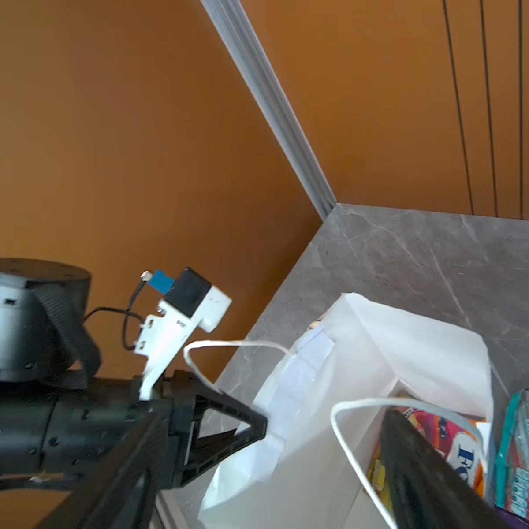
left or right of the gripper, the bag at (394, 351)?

For the bag at (394, 351), it's right.

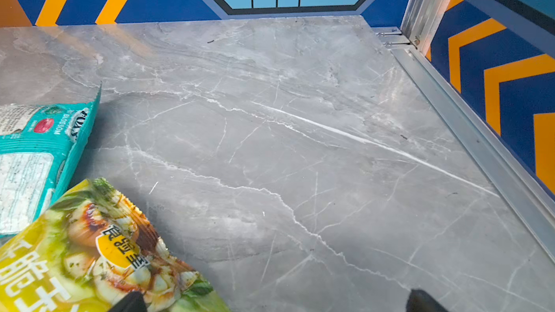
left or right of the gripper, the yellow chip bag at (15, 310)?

For the yellow chip bag at (15, 310), it's left.

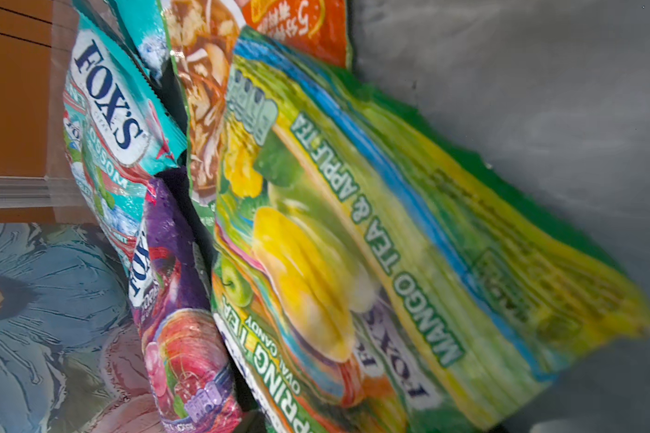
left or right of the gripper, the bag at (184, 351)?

For the bag at (184, 351), it's left.

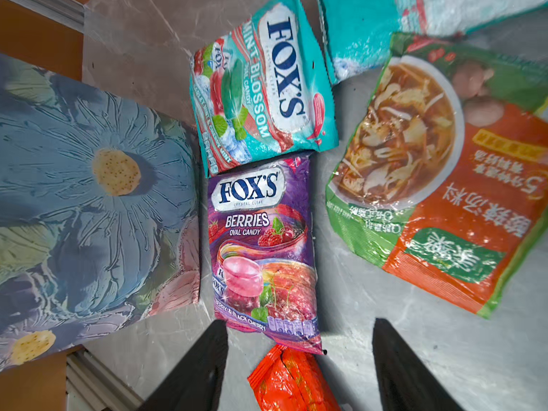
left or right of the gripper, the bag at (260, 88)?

For the bag at (260, 88), it's left.

